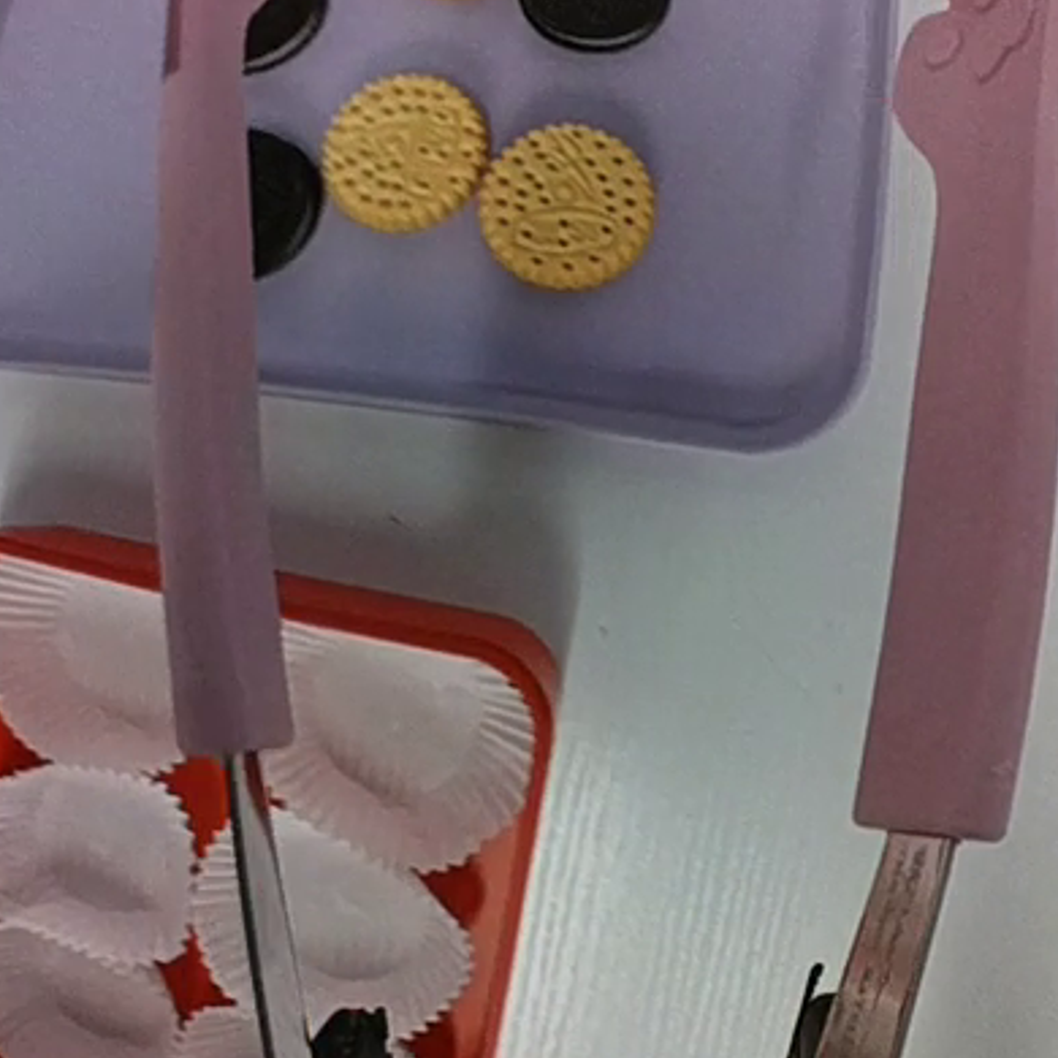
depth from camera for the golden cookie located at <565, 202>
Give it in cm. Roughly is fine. 24 centimetres from the camera.
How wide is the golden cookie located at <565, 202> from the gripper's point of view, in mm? Close to 47 millimetres.
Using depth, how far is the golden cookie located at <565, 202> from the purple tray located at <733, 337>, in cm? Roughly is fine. roughly 6 centimetres
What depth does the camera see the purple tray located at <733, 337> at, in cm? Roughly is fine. Close to 25 centimetres.
